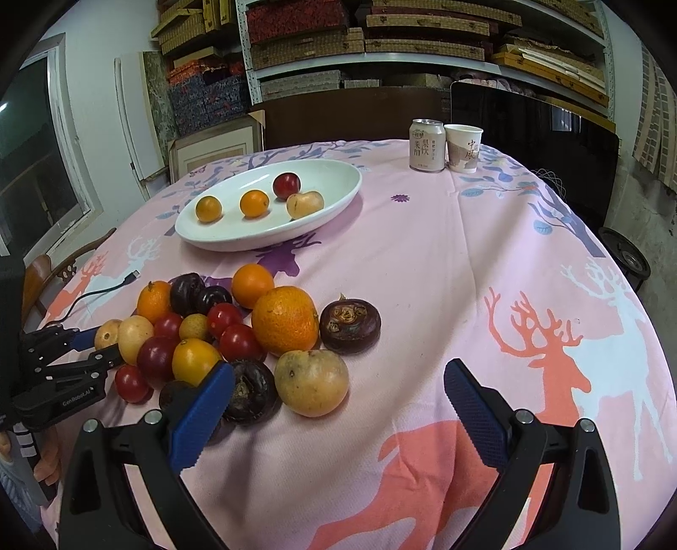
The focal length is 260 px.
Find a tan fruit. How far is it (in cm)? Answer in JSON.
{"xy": [312, 383], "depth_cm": 12.5}
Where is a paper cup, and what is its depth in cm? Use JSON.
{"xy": [463, 148], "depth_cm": 36.4}
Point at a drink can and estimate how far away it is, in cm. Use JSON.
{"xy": [426, 144], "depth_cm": 36.9}
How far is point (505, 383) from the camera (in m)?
0.138
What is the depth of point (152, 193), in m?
1.160
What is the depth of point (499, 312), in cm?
17.4
